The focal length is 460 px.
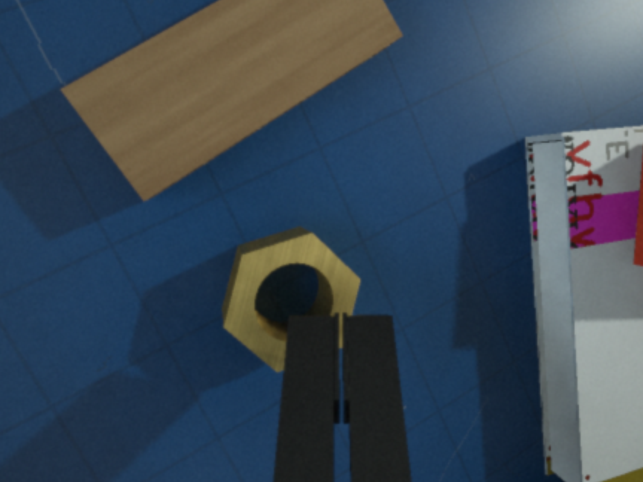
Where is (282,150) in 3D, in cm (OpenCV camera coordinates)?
(-1.1, -2.6, 13.3)

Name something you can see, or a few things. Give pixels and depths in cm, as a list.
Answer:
- nut [264, 261]: 11.9 cm
- block [234, 66]: 11.0 cm

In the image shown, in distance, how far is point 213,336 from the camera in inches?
5.34

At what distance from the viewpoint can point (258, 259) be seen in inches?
4.66

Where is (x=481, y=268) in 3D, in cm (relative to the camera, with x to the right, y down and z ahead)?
(5.3, 0.9, 15.4)

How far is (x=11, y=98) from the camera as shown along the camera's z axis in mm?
115

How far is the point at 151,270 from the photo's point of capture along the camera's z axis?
0.423 ft

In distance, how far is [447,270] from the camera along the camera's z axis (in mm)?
151

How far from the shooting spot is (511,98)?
5.82 inches

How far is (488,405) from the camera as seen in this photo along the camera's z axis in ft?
0.529

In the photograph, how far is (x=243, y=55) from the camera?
111mm
